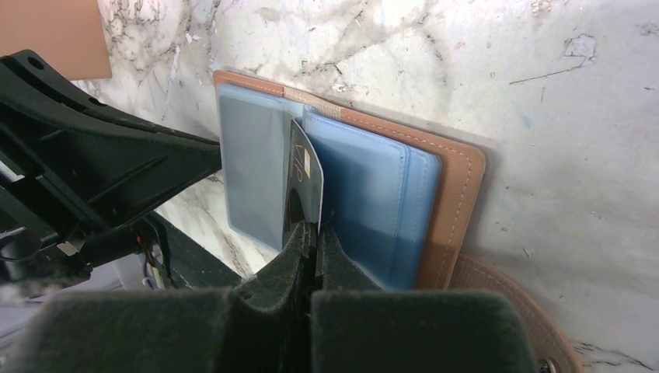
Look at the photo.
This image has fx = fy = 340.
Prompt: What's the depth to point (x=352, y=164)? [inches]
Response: Depth: 5.3 in.

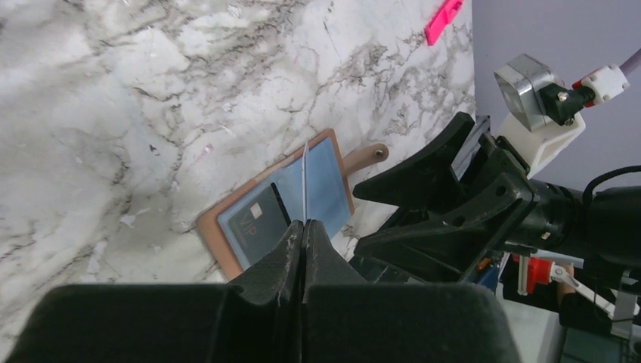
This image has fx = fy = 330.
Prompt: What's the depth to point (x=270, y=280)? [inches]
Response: Depth: 3.1 in.

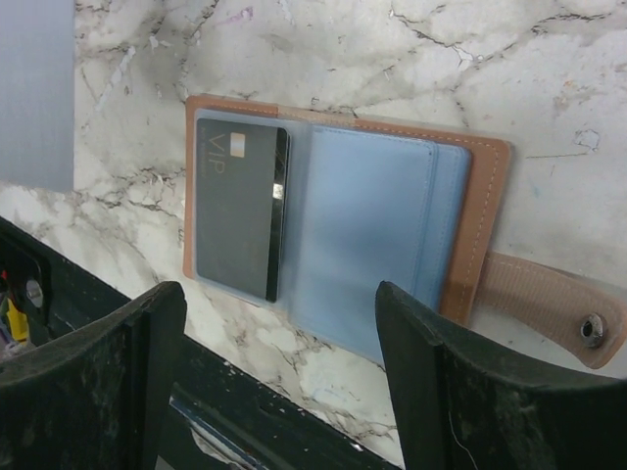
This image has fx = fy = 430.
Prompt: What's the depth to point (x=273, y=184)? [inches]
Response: Depth: 7.7 in.

